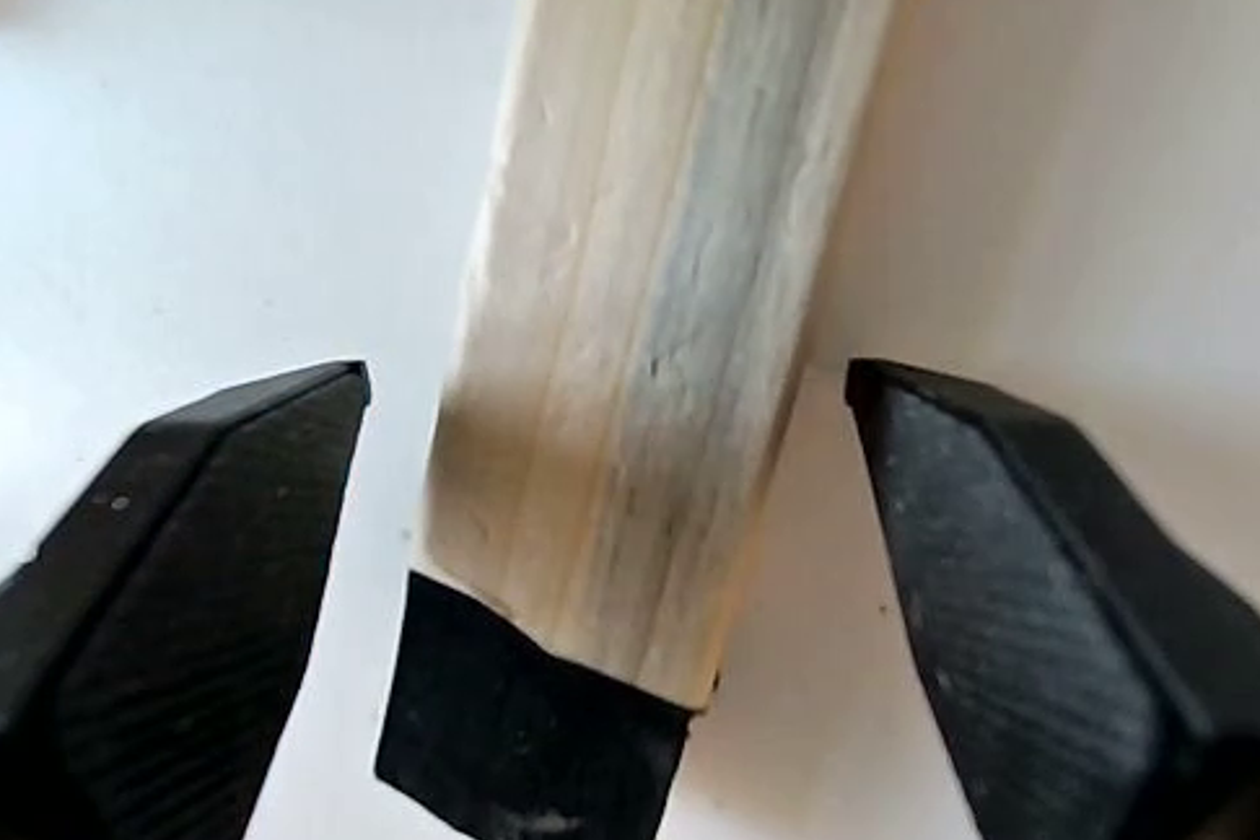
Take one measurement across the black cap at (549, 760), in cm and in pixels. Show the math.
True span ≈ 3.7 cm
Endpoints: (396, 681), (660, 818)
Span in pixels = √((660 - 396)² + (818 - 681)²) = 297 px
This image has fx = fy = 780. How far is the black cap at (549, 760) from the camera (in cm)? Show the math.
Distance from the camera = focal length × true span / span in pixels = 780 × 3.7 / 297 = 9.7 cm
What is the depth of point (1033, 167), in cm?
8.7
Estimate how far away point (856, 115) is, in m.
0.080
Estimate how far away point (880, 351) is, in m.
0.096
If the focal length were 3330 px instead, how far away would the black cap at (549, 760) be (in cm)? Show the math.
Distance from the camera = focal length × true span / span in pixels = 3330 × 3.7 / 297 = 41.5 cm
